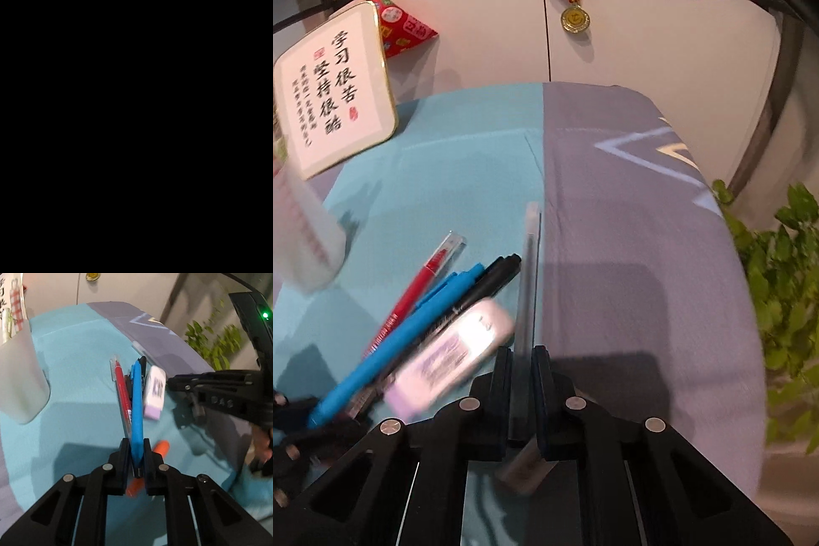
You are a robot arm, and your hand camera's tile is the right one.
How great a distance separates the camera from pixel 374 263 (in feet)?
0.528

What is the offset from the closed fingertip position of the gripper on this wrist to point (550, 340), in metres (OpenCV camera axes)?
(0.014, -0.008, 0.007)

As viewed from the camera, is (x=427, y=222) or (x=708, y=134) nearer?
(x=427, y=222)

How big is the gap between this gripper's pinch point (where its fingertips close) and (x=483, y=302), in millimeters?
35

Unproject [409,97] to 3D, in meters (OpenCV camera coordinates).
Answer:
(-0.330, -0.455, 0.478)

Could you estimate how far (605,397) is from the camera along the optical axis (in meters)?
0.116

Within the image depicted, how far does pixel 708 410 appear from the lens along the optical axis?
10.8 centimetres

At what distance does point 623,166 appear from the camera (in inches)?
8.21

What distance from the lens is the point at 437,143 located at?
24.0 cm

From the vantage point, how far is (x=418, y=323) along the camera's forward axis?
0.394 ft

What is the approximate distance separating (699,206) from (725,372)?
0.133m

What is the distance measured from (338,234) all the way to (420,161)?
0.113m

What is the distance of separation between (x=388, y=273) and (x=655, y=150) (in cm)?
26.0

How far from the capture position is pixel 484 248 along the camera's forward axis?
16.5cm

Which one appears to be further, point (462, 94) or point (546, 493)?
point (462, 94)

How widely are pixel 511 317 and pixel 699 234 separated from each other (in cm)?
15.0

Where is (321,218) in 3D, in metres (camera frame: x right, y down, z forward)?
(-0.166, -0.044, 0.137)

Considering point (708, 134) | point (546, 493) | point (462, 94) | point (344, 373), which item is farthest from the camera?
point (708, 134)

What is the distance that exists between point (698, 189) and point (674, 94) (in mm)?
439

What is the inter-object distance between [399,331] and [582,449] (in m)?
0.104

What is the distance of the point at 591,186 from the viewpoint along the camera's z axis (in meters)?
0.194

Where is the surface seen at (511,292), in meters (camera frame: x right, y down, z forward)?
(-0.020, 0.011, 0.148)

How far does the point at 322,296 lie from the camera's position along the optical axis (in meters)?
0.147

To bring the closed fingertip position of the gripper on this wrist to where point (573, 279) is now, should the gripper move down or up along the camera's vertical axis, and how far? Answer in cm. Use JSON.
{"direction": "up", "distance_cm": 4.0}

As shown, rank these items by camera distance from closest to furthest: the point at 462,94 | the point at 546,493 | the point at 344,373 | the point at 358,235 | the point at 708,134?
the point at 546,493, the point at 344,373, the point at 358,235, the point at 462,94, the point at 708,134

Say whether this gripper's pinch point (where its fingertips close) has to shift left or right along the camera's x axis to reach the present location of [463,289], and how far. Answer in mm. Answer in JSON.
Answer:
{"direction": "left", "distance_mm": 34}
